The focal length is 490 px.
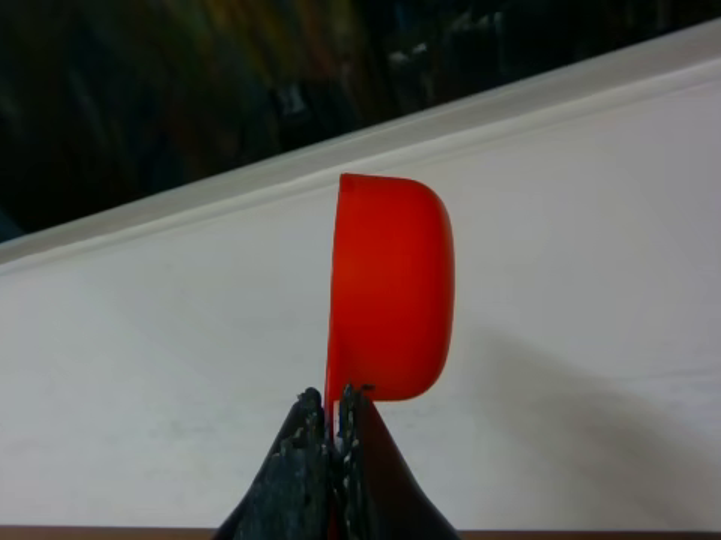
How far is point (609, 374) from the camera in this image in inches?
15.45

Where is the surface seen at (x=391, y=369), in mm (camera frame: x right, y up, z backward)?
(6, -21, -106)

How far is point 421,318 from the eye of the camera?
0.105m

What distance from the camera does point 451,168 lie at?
35.8 cm

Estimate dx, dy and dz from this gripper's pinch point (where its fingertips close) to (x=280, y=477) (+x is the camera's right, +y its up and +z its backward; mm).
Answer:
(-4, 4, 25)

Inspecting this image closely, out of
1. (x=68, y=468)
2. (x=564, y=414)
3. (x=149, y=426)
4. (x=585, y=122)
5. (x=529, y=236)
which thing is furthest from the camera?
(x=68, y=468)

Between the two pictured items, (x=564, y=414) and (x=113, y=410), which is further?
(x=113, y=410)

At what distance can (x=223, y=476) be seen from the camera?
0.522 metres

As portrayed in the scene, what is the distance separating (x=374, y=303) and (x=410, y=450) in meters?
0.393

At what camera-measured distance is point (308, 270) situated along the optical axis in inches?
16.06

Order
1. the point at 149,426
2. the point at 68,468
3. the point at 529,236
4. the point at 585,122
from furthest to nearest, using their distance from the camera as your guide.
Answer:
the point at 68,468 > the point at 149,426 > the point at 529,236 > the point at 585,122

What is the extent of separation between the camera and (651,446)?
0.409 m

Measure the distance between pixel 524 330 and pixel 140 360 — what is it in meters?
0.369

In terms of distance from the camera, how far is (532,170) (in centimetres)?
34.7

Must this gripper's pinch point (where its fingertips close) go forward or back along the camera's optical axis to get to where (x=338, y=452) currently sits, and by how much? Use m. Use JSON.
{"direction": "back", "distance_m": 0.017}

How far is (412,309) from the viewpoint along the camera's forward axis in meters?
0.105

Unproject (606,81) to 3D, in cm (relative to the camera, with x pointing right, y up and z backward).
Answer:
(16.0, 12.3, -32.8)

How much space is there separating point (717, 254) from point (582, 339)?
0.104 m

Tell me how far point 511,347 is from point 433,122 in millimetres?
188

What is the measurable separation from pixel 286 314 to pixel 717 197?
0.323 metres

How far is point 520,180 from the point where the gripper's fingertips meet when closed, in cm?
29.9

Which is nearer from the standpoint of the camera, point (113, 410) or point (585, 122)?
point (585, 122)

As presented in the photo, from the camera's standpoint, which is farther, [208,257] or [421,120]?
[208,257]

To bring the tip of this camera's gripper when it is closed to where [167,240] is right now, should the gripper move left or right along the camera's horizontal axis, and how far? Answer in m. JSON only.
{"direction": "left", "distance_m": 0.166}

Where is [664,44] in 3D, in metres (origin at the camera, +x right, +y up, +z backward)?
(0.197, 0.147, -0.330)

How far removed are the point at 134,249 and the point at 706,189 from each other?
44.7 centimetres

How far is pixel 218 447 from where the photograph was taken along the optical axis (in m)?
0.507
